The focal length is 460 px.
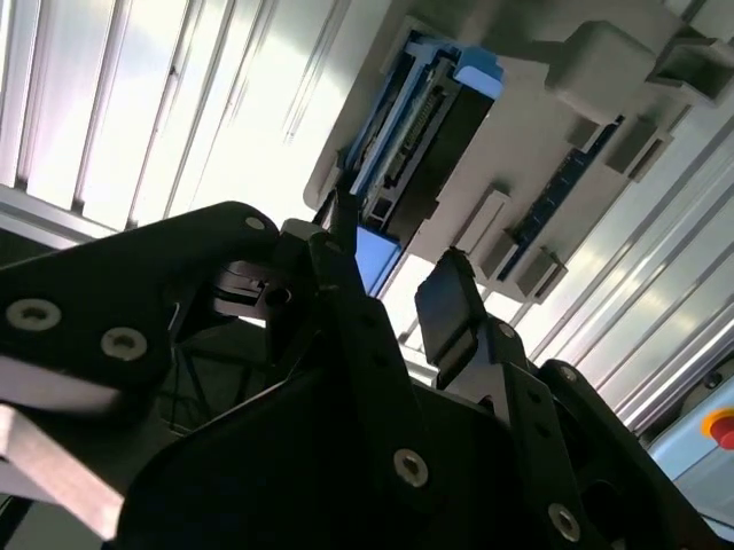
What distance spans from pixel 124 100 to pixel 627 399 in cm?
51.0

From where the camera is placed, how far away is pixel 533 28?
0.283m

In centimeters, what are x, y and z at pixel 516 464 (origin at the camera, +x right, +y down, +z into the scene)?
(2.5, 3.2, 7.5)

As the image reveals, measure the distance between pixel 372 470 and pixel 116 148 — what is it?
334 millimetres

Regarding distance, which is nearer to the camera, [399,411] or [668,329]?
[399,411]

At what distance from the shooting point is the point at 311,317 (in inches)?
3.83

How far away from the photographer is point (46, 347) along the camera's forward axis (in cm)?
5.9

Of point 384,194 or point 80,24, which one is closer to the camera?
point 384,194

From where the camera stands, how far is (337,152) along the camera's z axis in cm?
31.9

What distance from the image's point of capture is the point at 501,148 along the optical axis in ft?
1.042

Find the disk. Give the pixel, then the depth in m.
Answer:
(419, 139), 0.169 m

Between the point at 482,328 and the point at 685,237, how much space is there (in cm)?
33.8

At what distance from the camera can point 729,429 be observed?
1.291 ft

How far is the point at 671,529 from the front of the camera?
78mm

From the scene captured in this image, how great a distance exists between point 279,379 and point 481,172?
26.7 centimetres

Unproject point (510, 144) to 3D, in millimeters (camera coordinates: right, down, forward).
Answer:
(102, -89, 317)

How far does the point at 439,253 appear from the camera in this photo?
35.7 cm

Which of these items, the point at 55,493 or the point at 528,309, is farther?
the point at 528,309
